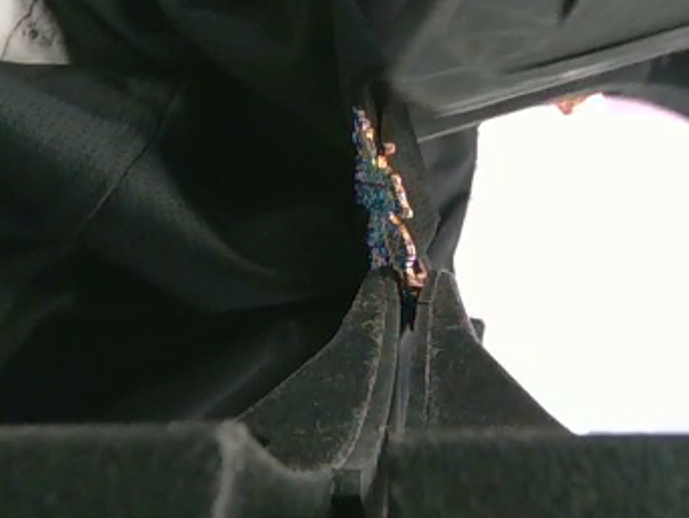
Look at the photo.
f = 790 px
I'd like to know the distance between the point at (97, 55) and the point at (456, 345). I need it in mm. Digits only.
169
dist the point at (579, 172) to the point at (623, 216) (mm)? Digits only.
96
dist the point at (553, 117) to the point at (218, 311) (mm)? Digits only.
433
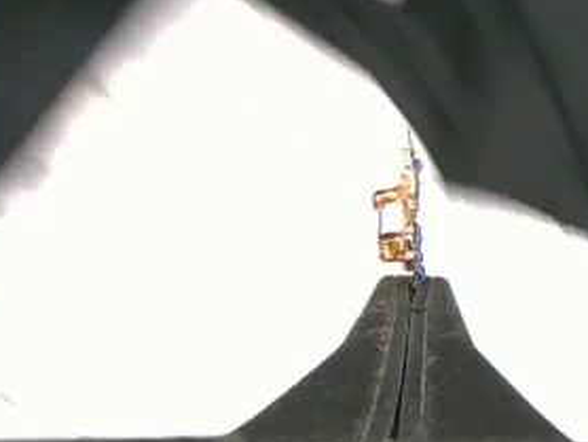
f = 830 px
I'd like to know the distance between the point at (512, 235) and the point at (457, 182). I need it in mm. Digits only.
29
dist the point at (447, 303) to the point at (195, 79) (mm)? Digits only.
196
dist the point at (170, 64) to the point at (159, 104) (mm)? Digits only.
15
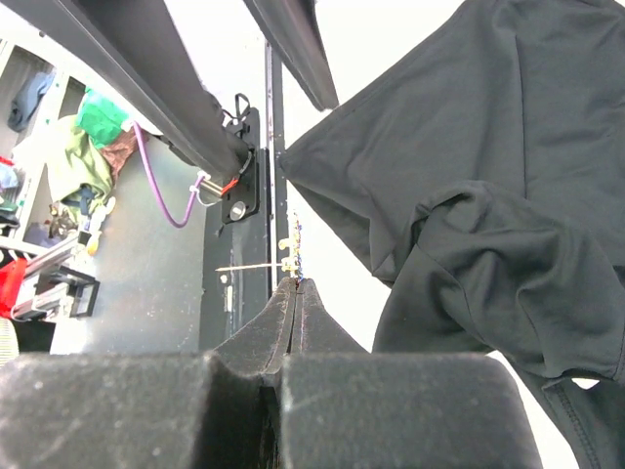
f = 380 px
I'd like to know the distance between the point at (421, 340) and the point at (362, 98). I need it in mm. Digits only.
303
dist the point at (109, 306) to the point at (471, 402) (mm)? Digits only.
782
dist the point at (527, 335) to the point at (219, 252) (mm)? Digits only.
416
